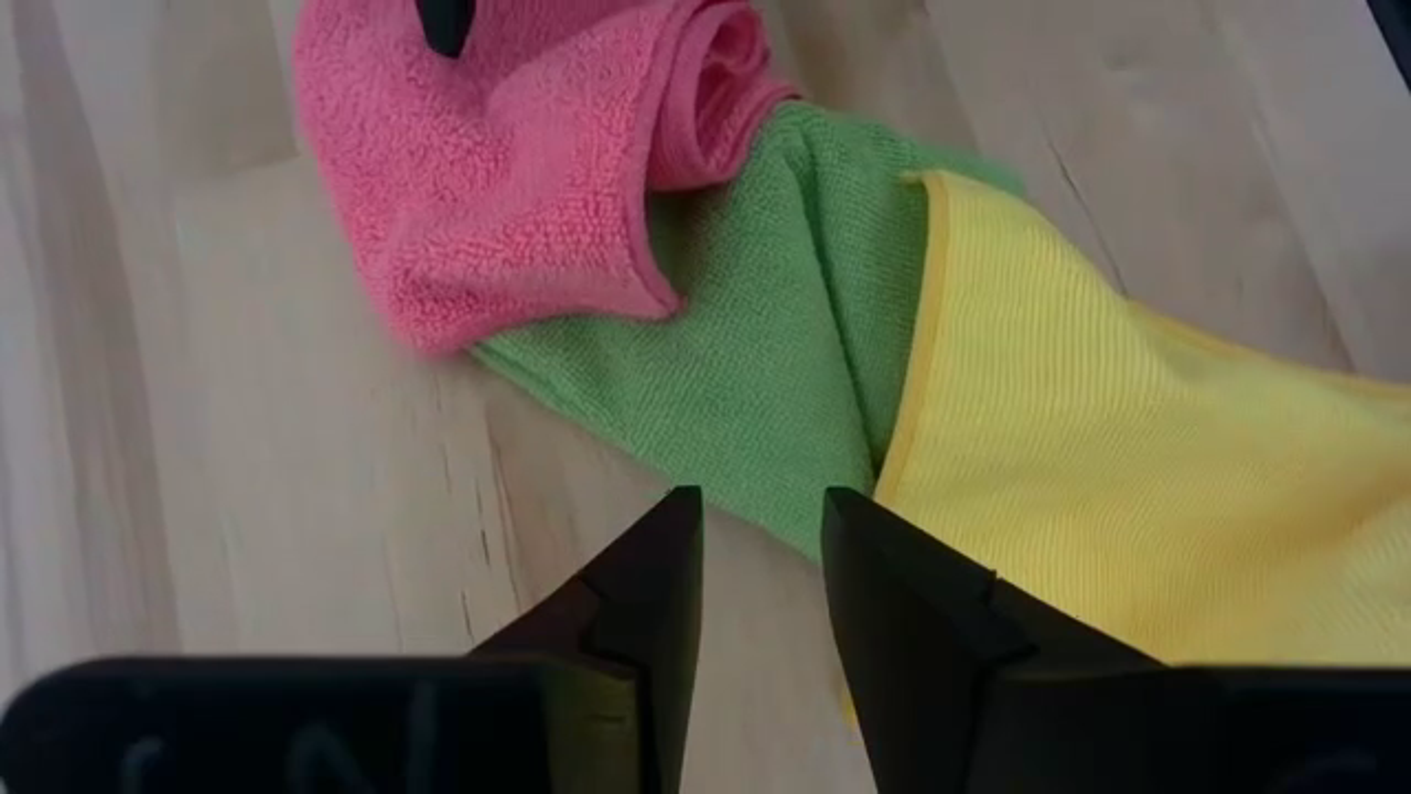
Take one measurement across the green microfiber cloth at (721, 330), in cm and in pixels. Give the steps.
True size ≈ 11.9 cm
Endpoints: (649, 463), (840, 115)
Apparent size = sqrt((840 - 649)^2 + (463 - 115)^2) = 397 px
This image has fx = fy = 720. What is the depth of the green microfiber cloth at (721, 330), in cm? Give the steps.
Distance from the camera = focal length * true size / apparent size = 720 * 11.9 / 397 = 21.6 cm
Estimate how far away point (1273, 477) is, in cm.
19.1
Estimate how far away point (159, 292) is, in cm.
24.3
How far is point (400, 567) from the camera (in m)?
0.227
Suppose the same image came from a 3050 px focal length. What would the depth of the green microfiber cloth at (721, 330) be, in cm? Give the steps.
Distance from the camera = focal length * true size / apparent size = 3050 * 11.9 / 397 = 91.4 cm
